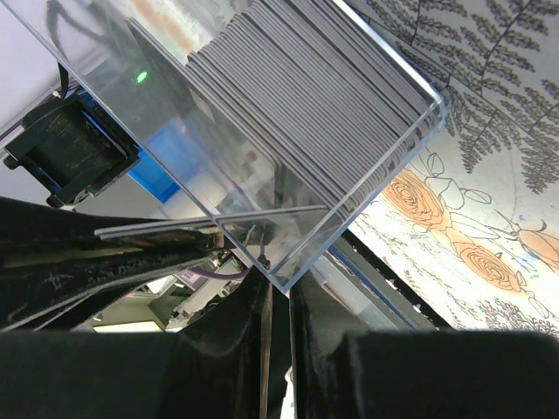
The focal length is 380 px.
Relative to the camera, the spot at (340, 201) sits at a depth of 88 mm.
Relative to the camera, the spot at (523, 199) sits at a depth of 100 mm.
Relative to the camera, the spot at (460, 23) sits at a depth of 76 mm.
